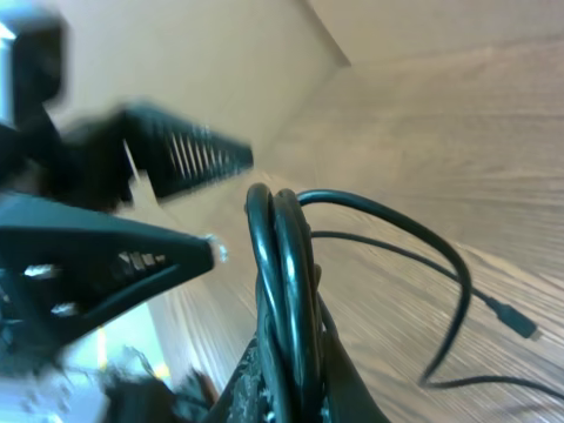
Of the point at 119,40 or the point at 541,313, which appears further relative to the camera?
the point at 119,40

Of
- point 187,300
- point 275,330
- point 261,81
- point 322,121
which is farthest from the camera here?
point 261,81

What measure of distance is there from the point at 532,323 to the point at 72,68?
3.008ft

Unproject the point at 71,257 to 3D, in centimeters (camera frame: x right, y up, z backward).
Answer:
(-7.6, -1.7, -14.3)

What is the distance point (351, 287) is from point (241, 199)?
0.487 m

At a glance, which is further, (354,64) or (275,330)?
(354,64)

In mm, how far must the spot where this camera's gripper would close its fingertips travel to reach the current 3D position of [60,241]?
99

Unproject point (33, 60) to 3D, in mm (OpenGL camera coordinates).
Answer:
(-102, 62, -163)

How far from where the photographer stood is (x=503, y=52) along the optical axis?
60.6cm

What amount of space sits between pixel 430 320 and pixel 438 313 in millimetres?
12

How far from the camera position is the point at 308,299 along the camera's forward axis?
0.246 feet

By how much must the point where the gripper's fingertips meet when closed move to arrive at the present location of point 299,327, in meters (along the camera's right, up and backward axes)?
(-0.004, 0.012, 0.022)

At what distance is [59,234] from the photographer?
139mm

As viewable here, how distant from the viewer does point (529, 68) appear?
1.767 ft

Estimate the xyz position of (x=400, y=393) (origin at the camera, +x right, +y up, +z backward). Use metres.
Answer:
(0.120, -0.185, -0.378)

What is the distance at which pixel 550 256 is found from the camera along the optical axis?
35.6 cm

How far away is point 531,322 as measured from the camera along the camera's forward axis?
333 millimetres

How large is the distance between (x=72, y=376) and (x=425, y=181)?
1.647 feet

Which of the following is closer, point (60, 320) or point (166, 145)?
point (60, 320)

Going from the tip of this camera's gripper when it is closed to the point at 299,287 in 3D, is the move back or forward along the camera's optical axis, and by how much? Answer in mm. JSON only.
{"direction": "back", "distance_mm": 20}

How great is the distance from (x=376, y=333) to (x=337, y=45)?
85.7 centimetres

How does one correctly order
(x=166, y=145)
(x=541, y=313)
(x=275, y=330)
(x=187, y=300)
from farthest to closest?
(x=187, y=300), (x=541, y=313), (x=166, y=145), (x=275, y=330)

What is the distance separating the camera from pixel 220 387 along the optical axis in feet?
1.880

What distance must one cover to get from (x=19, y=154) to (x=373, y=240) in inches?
17.42

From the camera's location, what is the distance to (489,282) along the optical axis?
1.261 feet

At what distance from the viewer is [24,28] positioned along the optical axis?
6.02 inches

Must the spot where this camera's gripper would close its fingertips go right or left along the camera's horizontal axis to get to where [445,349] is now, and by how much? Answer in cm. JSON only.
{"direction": "right", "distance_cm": 15.9}
